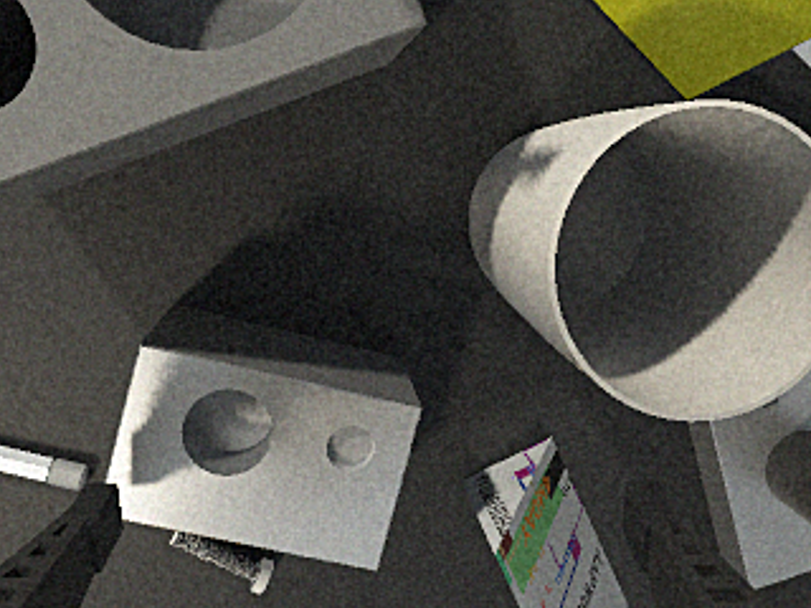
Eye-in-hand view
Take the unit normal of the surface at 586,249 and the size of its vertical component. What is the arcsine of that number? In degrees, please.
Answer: about 90 degrees
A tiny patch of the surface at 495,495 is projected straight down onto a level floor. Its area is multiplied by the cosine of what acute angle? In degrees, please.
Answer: about 90 degrees
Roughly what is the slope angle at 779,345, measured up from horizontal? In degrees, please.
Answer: about 90 degrees
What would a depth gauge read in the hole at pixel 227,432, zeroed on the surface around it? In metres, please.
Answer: about 0.016 m
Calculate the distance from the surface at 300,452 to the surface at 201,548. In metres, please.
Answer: about 0.066 m
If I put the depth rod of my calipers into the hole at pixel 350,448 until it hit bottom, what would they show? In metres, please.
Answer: about 0.003 m
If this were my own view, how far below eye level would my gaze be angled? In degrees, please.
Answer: about 77 degrees
